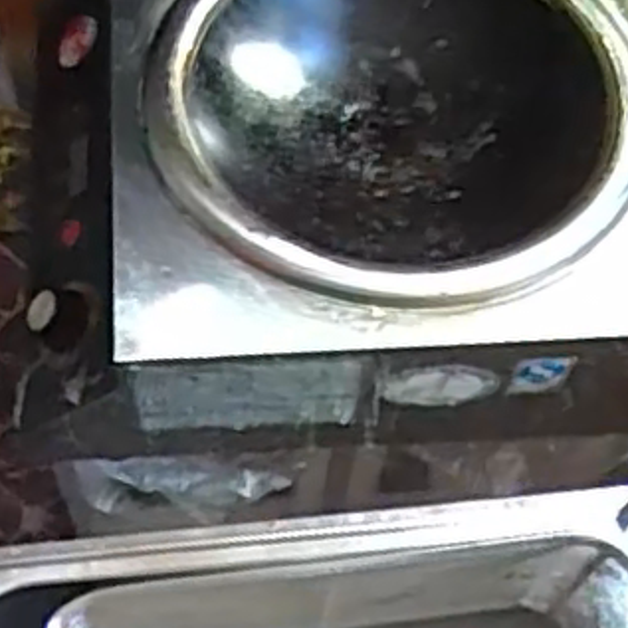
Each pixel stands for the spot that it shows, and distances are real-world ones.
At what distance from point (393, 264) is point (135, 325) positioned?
16.5 cm

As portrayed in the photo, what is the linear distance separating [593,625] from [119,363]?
0.328 meters

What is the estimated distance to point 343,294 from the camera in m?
0.720

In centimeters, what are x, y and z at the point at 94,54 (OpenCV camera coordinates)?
(-17.6, -20.8, 90.0)

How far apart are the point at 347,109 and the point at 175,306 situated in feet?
0.720

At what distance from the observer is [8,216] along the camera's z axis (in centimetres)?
143.2

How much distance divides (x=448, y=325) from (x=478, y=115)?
0.187m

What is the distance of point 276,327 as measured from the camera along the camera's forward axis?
71.1 cm

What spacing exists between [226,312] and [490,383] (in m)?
0.173

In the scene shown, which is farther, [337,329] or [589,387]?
[589,387]

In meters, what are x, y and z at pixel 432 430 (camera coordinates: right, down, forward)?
(0.081, 0.079, 0.837)

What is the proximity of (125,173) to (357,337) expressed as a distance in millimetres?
185

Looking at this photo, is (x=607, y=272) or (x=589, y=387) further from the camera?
(x=589, y=387)

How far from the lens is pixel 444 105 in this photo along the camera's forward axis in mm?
828

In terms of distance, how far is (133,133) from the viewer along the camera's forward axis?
2.529 feet

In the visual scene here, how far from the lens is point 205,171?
28.97 inches

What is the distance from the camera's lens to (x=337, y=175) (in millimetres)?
814

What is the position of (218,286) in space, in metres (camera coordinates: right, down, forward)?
(-0.060, -0.018, 0.725)

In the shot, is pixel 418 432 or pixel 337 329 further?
pixel 418 432

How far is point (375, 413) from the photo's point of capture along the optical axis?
78.5 centimetres

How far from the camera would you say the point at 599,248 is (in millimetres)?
727
